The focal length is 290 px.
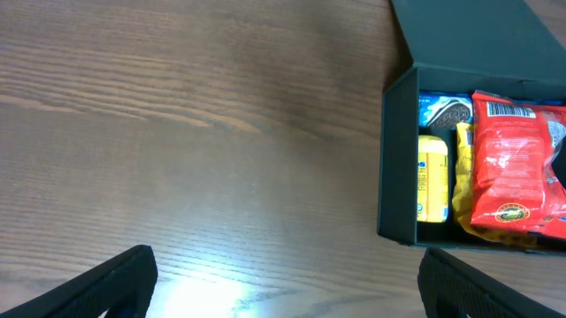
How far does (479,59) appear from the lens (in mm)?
310

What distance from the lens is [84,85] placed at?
34.6cm

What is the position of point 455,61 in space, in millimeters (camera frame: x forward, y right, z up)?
(302, 181, 105)

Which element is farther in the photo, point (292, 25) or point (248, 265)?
point (292, 25)

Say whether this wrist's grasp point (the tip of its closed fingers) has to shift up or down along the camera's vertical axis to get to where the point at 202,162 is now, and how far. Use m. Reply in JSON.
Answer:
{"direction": "up", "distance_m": 0.031}

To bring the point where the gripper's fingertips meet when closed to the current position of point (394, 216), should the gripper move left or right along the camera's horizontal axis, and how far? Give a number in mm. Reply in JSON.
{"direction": "right", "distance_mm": 119}

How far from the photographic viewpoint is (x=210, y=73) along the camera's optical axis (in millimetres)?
360

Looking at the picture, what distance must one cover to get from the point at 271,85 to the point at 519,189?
0.29 meters

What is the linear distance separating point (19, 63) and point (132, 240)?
257 mm

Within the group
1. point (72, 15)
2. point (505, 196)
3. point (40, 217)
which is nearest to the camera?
point (505, 196)

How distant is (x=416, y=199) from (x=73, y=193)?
0.37 meters

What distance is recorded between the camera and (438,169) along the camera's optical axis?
11.83 inches

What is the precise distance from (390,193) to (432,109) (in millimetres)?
106

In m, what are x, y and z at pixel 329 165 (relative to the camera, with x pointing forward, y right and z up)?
(0.355, 0.055, -0.007)

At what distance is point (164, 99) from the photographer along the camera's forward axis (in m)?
0.35

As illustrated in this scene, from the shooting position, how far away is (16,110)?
13.25 inches

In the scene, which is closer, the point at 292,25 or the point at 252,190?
the point at 252,190

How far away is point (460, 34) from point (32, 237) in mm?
545

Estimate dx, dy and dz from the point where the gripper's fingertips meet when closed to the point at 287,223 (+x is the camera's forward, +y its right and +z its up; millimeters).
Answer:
(247, 4, -42)

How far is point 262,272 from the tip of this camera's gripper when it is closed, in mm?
258

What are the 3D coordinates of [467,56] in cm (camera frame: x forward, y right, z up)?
(31.0, 19.9, 11.3)

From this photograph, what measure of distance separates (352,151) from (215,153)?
169mm

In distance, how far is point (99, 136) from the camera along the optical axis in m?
0.34

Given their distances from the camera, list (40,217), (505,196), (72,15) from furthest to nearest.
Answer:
(72,15) > (40,217) > (505,196)

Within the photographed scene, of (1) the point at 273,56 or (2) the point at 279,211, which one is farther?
(1) the point at 273,56

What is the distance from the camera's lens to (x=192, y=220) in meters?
0.34

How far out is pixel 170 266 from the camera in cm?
32.7
